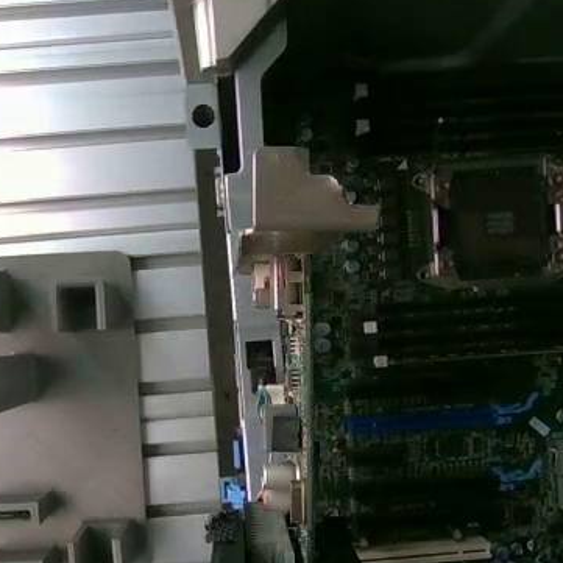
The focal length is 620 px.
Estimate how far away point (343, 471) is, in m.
0.377
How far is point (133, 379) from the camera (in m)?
0.385
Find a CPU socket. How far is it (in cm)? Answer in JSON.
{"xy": [498, 212], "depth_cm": 36.7}
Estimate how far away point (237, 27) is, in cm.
21.7
